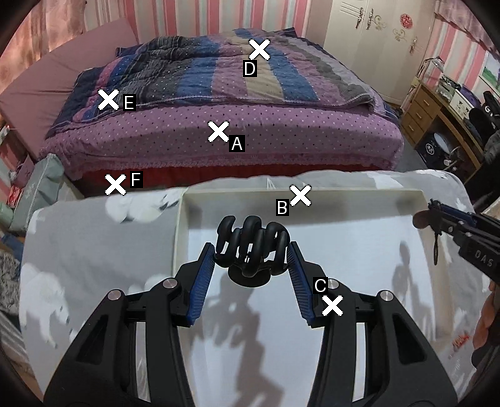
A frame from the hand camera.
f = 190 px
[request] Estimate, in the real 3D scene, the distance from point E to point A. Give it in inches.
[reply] approx. 27.1 inches
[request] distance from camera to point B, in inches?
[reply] approx. 7.5 inches
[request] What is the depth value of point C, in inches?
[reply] approx. 2.4 inches
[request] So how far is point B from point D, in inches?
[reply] approx. 55.5 inches
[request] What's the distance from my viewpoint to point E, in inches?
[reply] approx. 28.9 inches
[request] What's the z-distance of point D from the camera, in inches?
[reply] approx. 42.9 inches
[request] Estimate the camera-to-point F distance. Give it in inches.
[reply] approx. 36.4 inches
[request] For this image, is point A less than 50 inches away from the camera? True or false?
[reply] true
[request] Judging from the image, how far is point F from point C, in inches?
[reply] approx. 47.0 inches
